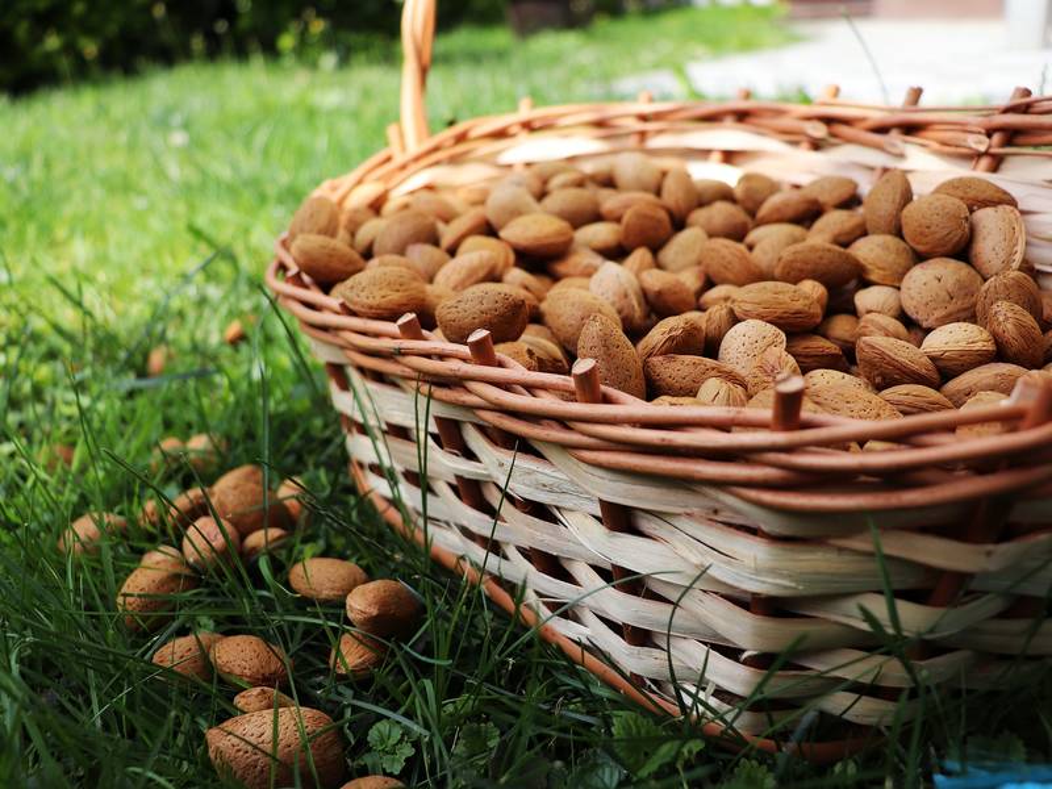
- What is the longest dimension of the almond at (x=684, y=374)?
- 32 millimetres
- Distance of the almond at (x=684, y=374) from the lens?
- 525 millimetres
